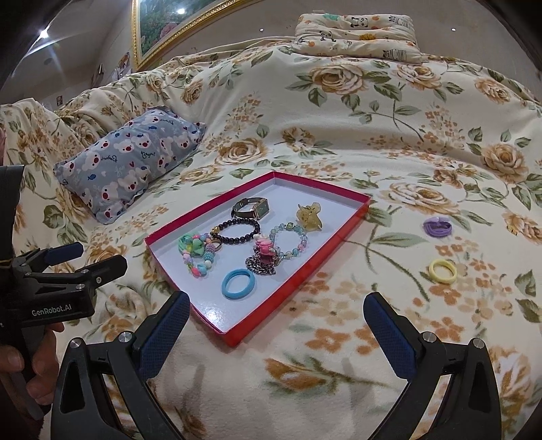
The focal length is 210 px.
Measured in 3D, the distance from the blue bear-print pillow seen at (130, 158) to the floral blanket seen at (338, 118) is 65cm.
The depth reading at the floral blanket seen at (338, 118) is 52cm.
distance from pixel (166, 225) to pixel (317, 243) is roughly 22cm
